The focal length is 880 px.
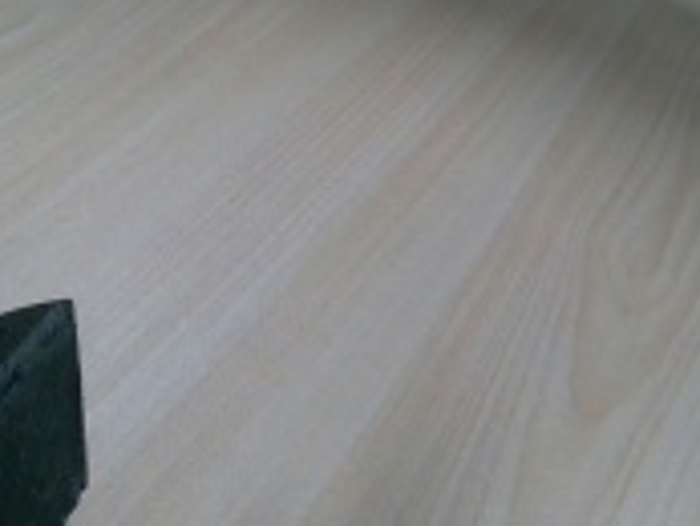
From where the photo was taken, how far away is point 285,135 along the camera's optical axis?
8.54 inches

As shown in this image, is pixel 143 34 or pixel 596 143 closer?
pixel 143 34

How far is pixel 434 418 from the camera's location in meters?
0.17

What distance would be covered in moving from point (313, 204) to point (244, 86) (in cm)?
4.2

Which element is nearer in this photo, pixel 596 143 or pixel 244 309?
pixel 244 309

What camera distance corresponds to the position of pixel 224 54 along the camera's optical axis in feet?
0.76

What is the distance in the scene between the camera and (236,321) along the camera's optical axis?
175 millimetres

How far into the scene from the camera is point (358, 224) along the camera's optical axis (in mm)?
204

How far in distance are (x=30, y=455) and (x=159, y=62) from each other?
0.15 m

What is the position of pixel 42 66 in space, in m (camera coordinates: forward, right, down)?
(0.207, -0.073, -0.046)

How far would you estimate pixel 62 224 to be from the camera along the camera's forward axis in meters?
0.18

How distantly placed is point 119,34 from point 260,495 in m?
0.13

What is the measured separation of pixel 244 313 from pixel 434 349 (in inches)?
1.60

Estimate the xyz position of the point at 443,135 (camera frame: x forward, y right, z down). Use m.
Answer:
(0.236, 0.024, -0.034)

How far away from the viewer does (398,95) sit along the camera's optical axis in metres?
0.24

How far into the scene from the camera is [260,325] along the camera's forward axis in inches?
6.92

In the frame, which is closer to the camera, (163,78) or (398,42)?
(163,78)

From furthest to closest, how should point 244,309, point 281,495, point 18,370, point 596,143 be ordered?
point 596,143, point 244,309, point 281,495, point 18,370

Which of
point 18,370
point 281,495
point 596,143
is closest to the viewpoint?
point 18,370

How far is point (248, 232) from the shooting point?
0.19 m

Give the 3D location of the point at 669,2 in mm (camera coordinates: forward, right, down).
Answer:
(332, 118, -97)

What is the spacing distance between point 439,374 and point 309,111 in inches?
3.20
